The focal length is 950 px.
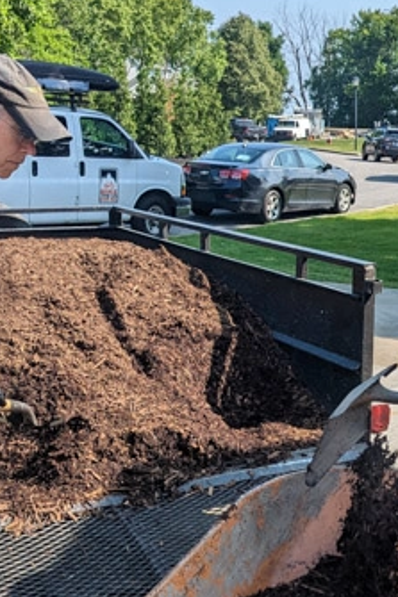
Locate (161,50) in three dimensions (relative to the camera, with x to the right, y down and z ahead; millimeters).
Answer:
(-1308, -8711, 34646)

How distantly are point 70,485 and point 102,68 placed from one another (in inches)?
1256

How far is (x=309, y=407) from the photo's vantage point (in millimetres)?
4531

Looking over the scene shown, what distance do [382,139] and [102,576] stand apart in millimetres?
44341

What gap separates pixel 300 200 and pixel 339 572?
1784cm

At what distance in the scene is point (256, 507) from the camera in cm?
277

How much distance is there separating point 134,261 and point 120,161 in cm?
932

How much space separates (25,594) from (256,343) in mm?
2126

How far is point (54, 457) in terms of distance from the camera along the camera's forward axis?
12.5 ft

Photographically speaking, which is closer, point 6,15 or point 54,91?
point 54,91

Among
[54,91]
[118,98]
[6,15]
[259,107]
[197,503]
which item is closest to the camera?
[197,503]

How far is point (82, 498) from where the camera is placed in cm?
362

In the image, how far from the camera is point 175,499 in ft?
12.1

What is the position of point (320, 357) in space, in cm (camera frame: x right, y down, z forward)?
(58, 28, 449)

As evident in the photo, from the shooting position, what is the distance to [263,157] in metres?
19.6

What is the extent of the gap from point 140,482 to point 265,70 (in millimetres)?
79946

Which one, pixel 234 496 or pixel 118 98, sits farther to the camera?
pixel 118 98

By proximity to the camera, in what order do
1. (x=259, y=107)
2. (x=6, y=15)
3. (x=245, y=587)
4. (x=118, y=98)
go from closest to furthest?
(x=245, y=587), (x=6, y=15), (x=118, y=98), (x=259, y=107)

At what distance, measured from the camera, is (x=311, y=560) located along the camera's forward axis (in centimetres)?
294

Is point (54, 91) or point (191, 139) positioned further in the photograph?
point (191, 139)

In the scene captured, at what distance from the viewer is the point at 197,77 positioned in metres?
36.8

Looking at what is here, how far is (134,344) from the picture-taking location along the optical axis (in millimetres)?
4695

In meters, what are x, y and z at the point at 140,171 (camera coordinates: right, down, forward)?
(-0.91, -1.94, 14.96)
